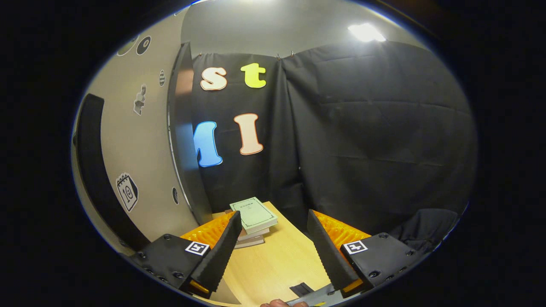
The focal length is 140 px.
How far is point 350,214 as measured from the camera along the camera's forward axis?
731 mm

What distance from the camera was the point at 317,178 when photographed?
86.0 centimetres

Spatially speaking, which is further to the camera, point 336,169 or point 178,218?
point 336,169

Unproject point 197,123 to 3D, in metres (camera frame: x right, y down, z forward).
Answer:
(-0.443, -0.223, 0.685)

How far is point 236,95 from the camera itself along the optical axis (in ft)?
2.629

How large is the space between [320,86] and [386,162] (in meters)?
0.663

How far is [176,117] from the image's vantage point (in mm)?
290

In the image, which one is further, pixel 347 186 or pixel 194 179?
pixel 347 186

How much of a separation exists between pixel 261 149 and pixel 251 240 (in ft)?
2.104

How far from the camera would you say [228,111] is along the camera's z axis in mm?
785

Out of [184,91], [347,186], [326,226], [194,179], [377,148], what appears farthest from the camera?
[347,186]

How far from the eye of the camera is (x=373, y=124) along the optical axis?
582mm

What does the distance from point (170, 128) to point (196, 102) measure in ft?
1.773

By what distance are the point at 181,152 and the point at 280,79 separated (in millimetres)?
916

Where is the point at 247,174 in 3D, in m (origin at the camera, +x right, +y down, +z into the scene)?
(-0.171, 0.135, 0.881)

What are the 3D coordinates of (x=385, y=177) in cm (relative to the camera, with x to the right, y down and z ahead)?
(64.4, 13.7, 57.8)

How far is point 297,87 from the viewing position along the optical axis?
2.779ft

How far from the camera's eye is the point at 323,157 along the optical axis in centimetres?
81.4

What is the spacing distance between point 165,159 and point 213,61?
37.10 inches

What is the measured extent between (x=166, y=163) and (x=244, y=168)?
639mm

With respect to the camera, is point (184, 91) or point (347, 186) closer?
point (184, 91)

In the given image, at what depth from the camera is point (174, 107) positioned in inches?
10.24

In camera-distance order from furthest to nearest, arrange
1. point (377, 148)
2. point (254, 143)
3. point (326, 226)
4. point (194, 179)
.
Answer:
point (254, 143), point (377, 148), point (194, 179), point (326, 226)
